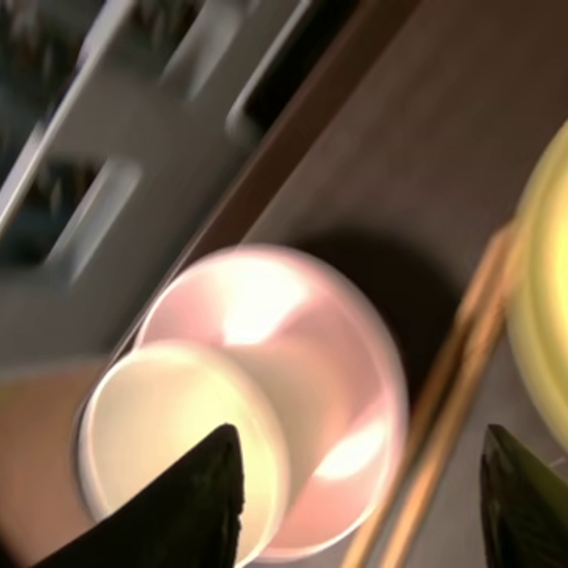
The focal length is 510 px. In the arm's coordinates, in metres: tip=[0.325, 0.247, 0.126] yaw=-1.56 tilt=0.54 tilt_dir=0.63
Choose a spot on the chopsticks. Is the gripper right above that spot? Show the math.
Chopsticks: at (463, 363)
Where the gripper would land: (456, 365)
Offset right in the picture ~ 0.003 m
Offset up in the picture ~ 0.001 m
Picture right, in the arm's axes = (cos(yaw), sin(yaw)) = (cos(-1.56), sin(-1.56)) = (0.011, -1.000)
Picture up, in the arm's axes = (-sin(yaw), cos(yaw)) = (1.000, 0.011)
Move = offset right * picture right + offset up * picture up = 0.003 * (0.011, -1.000) + 0.001 * (1.000, 0.011) = (0.001, -0.003) m
Target = tip + move = (0.325, 0.247) + (0.001, -0.003) = (0.326, 0.244) m
Distance to move = sqrt(0.001**2 + (-0.003)**2) = 0.003 m
Lined up (within 0.02 m)? 0.003 < 0.02, so yes
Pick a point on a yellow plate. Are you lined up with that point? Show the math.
Yellow plate: at (567, 316)
Where the gripper would land: (456, 365)
Offset right in the picture ~ 0.043 m
Offset up in the picture ~ 0.023 m
Picture right, in the arm's axes = (cos(yaw), sin(yaw)) = (cos(-1.56), sin(-1.56)) = (0.011, -1.000)
Picture up, in the arm's axes = (-sin(yaw), cos(yaw)) = (1.000, 0.011)
Move = offset right * picture right + offset up * picture up = 0.043 * (0.011, -1.000) + 0.023 * (1.000, 0.011) = (0.023, -0.043) m
Target = tip + move = (0.325, 0.247) + (0.023, -0.043) = (0.348, 0.204) m
Distance to move = sqrt(0.023**2 + (-0.043)**2) = 0.049 m
Lined up (within 0.02 m)? 0.049 >= 0.02, so no
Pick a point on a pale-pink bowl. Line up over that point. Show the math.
Pale-pink bowl: at (327, 363)
Where the gripper would land: (456, 365)
Offset right in the picture ~ -0.041 m
Offset up in the picture ~ 0.004 m
Picture right, in the arm's axes = (cos(yaw), sin(yaw)) = (cos(-1.56), sin(-1.56)) = (0.011, -1.000)
Picture up, in the arm's axes = (-sin(yaw), cos(yaw)) = (1.000, 0.011)
Move = offset right * picture right + offset up * picture up = -0.041 * (0.011, -1.000) + 0.004 * (1.000, 0.011) = (0.004, 0.041) m
Target = tip + move = (0.325, 0.247) + (0.004, 0.041) = (0.329, 0.288) m
Distance to move = sqrt(0.004**2 + 0.041**2) = 0.041 m
Lined up before moving (within 0.02 m)? 0.041 >= 0.02, so no
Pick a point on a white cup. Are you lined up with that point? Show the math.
White cup: at (171, 434)
Where the gripper would land: (456, 365)
Offset right in the picture ~ -0.083 m
Offset up in the picture ~ -0.016 m
Picture right, in the arm's axes = (cos(yaw), sin(yaw)) = (cos(-1.56), sin(-1.56)) = (0.011, -1.000)
Picture up, in the arm's axes = (-sin(yaw), cos(yaw)) = (1.000, 0.011)
Move = offset right * picture right + offset up * picture up = -0.083 * (0.011, -1.000) + (-0.016) * (1.000, 0.011) = (-0.017, 0.083) m
Target = tip + move = (0.325, 0.247) + (-0.017, 0.083) = (0.308, 0.330) m
Distance to move = sqrt((-0.017)**2 + 0.083**2) = 0.085 m
Lined up (within 0.02 m)? 0.085 >= 0.02, so no
